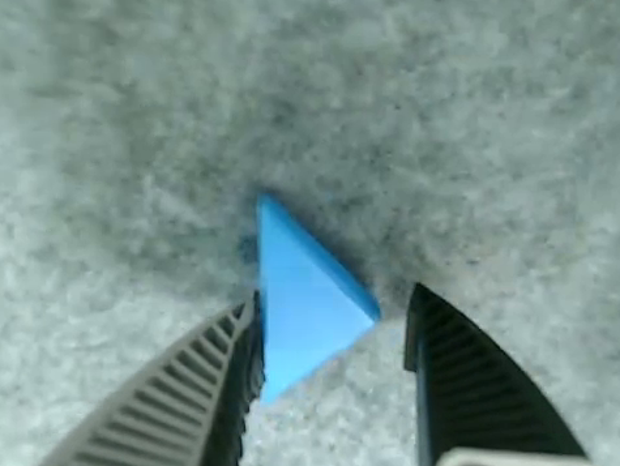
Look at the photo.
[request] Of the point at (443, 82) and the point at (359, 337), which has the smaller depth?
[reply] The point at (443, 82) and the point at (359, 337) differ in depth, and the closer of them is the point at (443, 82).
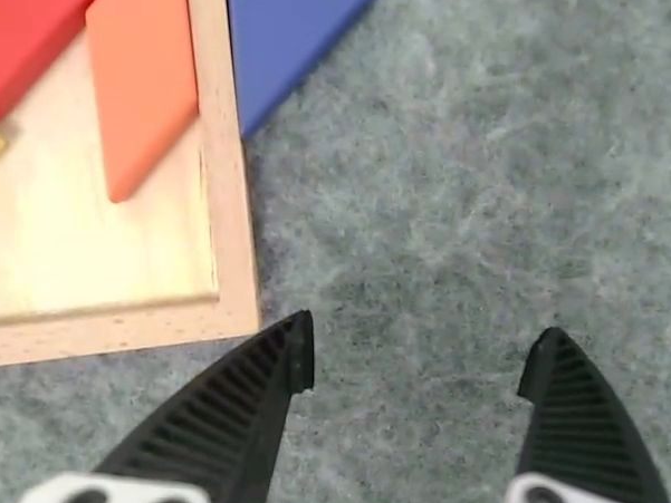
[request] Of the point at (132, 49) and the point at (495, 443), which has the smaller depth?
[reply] The point at (132, 49) and the point at (495, 443) differ in depth, and the closer of them is the point at (132, 49).
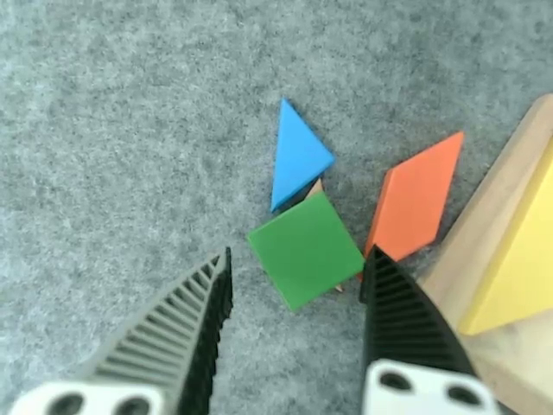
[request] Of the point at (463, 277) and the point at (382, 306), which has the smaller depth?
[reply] The point at (463, 277) and the point at (382, 306) differ in depth, and the closer of them is the point at (382, 306).
